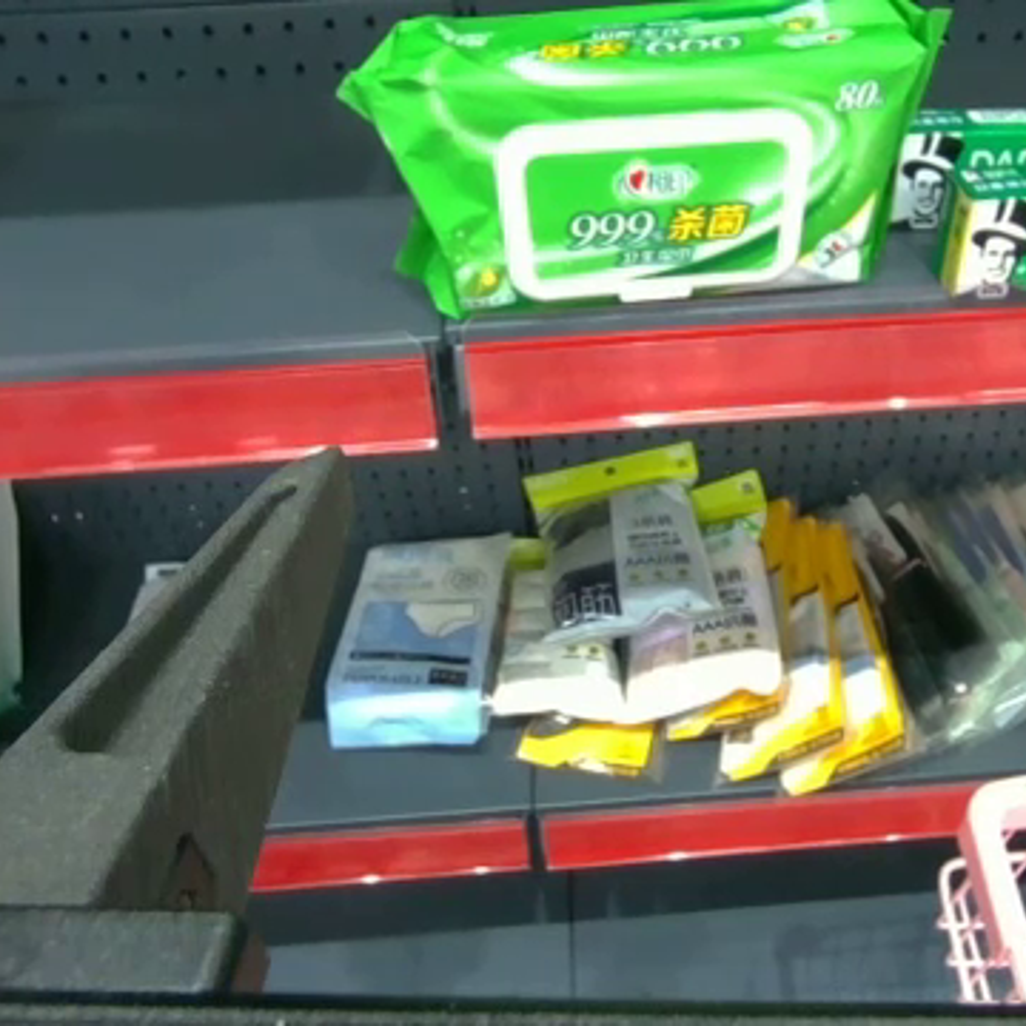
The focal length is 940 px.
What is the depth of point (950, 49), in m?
0.62
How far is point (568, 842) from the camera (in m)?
0.67
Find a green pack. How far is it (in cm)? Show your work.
Location: (645, 146)
Endpoints: (399, 169), (899, 139)
Size in the image = sqrt((899 - 399)^2 + (169 - 139)^2) = 501 px
Physical size: about 18.1 cm
Distance = focal length * physical size / size in the image = 940 * 18.1 / 501 = 34.0 cm
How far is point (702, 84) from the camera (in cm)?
31.8
